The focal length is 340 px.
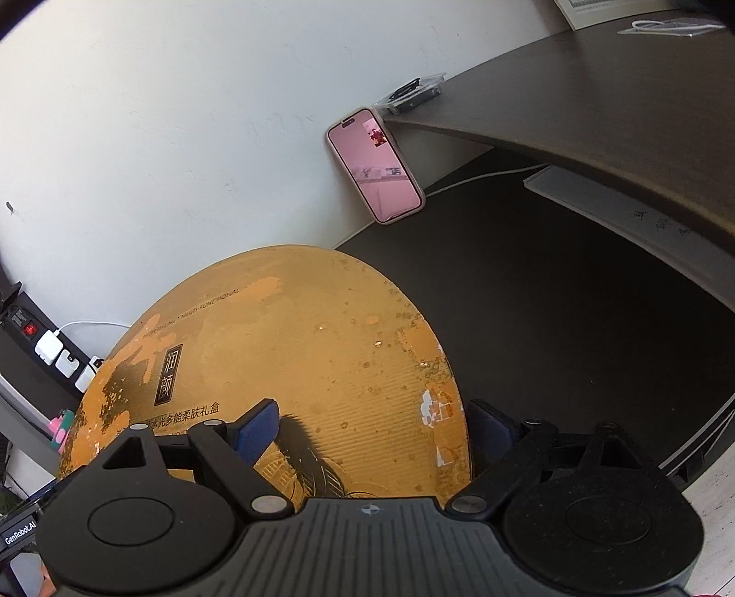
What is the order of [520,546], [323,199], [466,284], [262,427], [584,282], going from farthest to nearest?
[323,199]
[466,284]
[584,282]
[262,427]
[520,546]

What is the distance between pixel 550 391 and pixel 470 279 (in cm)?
13.4

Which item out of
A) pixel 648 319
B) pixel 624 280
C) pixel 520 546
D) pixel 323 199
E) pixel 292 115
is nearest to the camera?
pixel 520 546

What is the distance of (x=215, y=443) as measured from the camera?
7.7 centimetres

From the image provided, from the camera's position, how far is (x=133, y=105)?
309 mm

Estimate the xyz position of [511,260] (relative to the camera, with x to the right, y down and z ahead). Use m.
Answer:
(0.121, -0.054, 0.275)

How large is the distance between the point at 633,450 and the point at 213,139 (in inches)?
19.40

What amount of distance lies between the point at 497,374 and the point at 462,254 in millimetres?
142

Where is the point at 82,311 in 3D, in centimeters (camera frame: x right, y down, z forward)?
(-50.3, -2.0, 43.5)

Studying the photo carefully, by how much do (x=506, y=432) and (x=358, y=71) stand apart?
443mm

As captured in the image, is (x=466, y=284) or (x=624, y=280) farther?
(x=466, y=284)

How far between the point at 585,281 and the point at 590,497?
8.45 inches

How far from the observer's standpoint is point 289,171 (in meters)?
0.413

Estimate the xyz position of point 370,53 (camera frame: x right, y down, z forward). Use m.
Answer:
(0.000, -0.347, 0.339)

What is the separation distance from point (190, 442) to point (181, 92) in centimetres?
46.0

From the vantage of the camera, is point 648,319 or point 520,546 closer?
point 520,546

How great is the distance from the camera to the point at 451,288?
11.72 inches

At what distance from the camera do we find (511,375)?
21.1 centimetres

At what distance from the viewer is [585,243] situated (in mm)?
235

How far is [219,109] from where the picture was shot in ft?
1.136

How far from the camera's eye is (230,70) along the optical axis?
320mm

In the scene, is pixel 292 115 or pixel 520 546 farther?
pixel 292 115

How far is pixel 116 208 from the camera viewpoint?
377 mm
